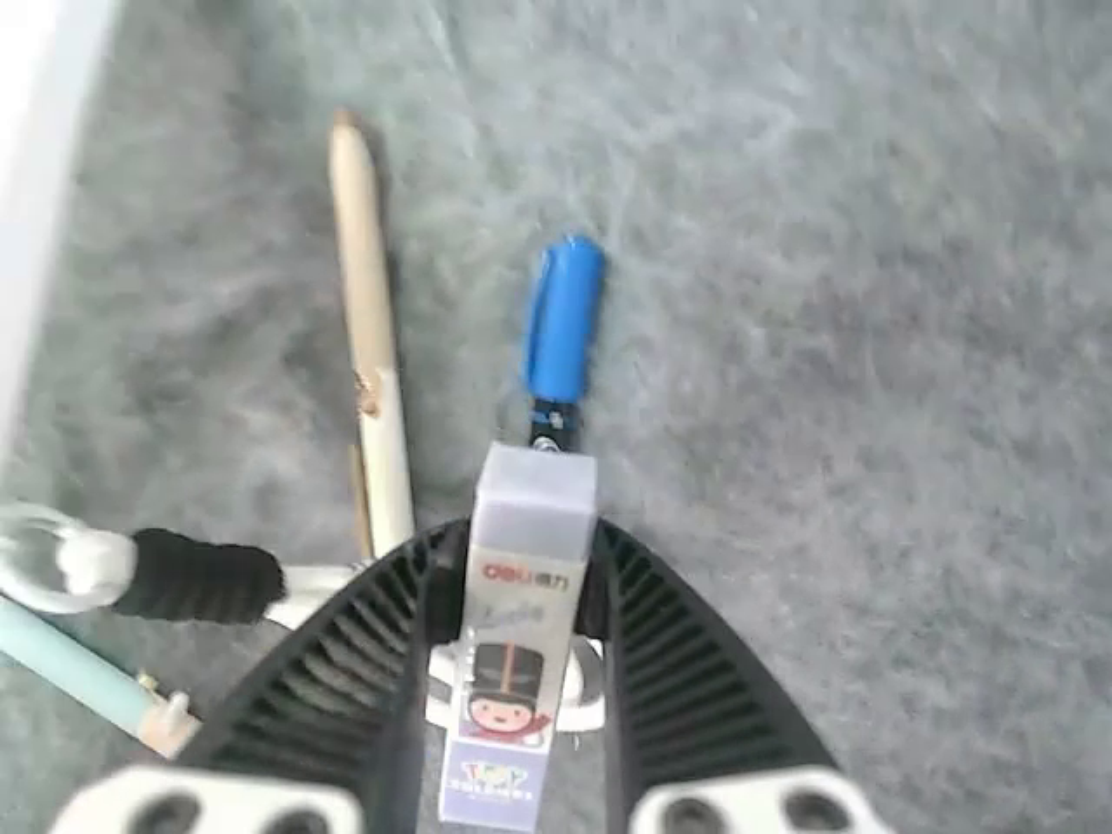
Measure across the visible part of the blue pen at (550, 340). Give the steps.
Actual size ≈ 1.6 cm
Endpoints: (527, 337), (589, 347)
Size in the image = √((589 - 527)² + (347 - 337)²) = 63 px
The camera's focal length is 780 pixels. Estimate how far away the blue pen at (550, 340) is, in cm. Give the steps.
Distance from the camera = focal length × actual size / size in the image = 780 × 1.6 / 63 = 19.8 cm
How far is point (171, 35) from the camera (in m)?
0.216
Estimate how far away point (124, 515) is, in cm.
22.4
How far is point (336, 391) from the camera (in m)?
0.214
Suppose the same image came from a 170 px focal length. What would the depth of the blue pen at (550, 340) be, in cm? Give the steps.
Distance from the camera = focal length × actual size / size in the image = 170 × 1.6 / 63 = 4.3 cm
